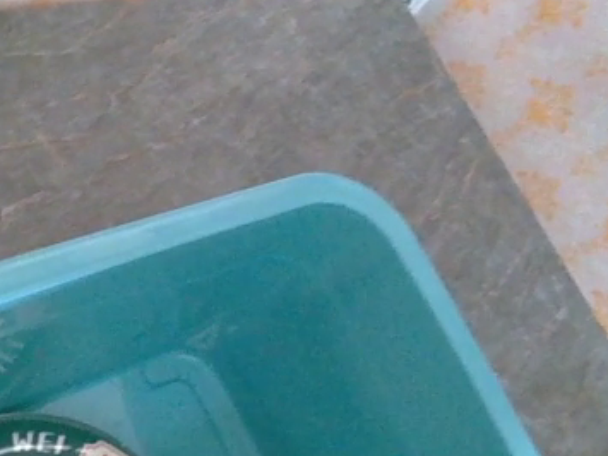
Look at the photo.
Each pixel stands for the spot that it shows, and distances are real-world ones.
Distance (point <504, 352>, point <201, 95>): 32.5 centimeters.
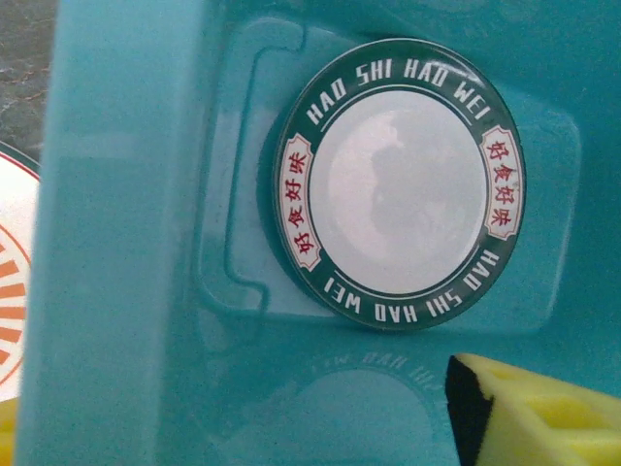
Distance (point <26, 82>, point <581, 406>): 24.9 centimeters.
